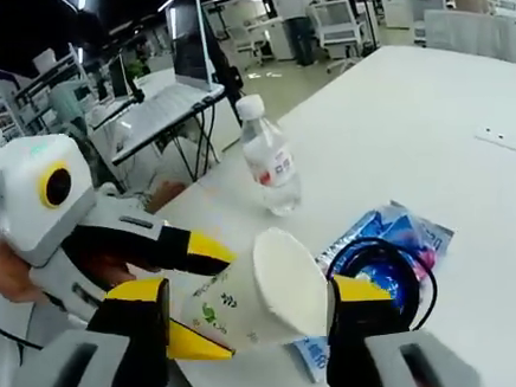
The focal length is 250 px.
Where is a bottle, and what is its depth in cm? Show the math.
Position in the image: (268, 154)
Opposite edges: (248, 162), (287, 146)
Size in the image = sqrt((287 - 248)^2 + (162 - 146)^2) = 42 px
Actual size: about 5.3 cm
Distance from the camera = focal length * actual size / size in the image = 250 * 5.3 / 42 = 31.5 cm
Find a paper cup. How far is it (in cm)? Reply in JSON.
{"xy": [268, 300], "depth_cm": 9.6}
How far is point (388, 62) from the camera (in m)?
0.709
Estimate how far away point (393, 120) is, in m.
0.446
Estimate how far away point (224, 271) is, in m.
0.126
